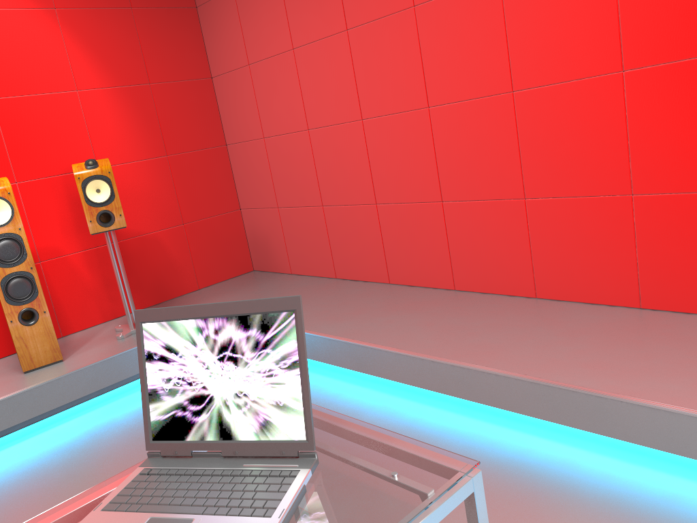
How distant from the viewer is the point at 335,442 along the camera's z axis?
109cm

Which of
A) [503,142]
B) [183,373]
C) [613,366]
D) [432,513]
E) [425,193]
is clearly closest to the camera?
[432,513]

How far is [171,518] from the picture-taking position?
916mm

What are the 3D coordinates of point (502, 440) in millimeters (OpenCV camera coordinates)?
(577, 672, 2261)

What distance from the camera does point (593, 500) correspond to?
1853 millimetres

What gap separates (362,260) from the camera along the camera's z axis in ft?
12.6

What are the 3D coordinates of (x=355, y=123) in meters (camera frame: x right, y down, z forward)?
(0.04, -0.81, 3.55)

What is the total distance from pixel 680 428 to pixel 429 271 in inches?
70.5

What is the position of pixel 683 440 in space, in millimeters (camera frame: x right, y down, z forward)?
(1003, 534, 1805)

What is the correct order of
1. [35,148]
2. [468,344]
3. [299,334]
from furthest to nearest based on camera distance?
1. [35,148]
2. [468,344]
3. [299,334]

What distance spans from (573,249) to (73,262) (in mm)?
3021

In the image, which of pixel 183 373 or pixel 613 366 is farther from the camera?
pixel 613 366

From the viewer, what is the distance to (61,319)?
12.7ft

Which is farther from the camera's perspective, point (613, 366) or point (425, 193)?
point (425, 193)

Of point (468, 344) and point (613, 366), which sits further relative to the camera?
point (468, 344)

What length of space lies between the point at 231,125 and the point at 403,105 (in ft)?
5.60

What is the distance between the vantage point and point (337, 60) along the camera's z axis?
3.52 m

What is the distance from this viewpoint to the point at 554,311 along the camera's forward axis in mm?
2770

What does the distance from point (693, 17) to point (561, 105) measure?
1.92 ft

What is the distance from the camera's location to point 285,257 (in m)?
4.46

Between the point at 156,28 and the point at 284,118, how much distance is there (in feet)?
3.74

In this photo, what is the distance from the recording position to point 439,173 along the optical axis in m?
3.21

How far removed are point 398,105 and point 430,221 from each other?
0.66 metres
